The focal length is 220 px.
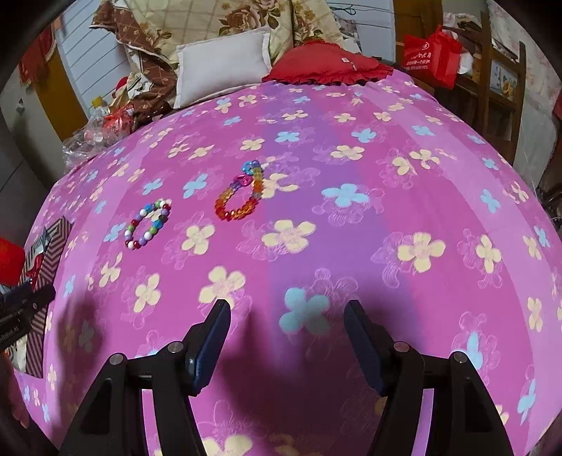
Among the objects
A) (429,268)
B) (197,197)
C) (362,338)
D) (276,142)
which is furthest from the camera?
(276,142)

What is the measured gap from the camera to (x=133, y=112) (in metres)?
0.640

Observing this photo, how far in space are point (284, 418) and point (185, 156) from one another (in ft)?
1.234

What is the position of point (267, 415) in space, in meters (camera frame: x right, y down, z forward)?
(-0.011, 0.112, 0.113)

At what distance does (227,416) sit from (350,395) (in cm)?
8.6

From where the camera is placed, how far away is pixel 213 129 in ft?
1.185

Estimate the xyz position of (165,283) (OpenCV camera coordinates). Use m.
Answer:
(-0.112, 0.034, 0.183)

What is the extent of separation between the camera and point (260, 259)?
0.182m

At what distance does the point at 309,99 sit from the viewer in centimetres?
38.7

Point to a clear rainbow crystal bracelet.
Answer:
[239, 196]

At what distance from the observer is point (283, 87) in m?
0.467

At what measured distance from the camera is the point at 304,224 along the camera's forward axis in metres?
0.195

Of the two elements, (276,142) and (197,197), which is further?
(276,142)

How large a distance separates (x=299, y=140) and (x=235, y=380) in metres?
0.298

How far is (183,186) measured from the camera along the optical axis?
26.6 centimetres

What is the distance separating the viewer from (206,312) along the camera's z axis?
6.40 inches

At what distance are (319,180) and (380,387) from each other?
0.208 metres

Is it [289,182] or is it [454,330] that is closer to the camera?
[454,330]
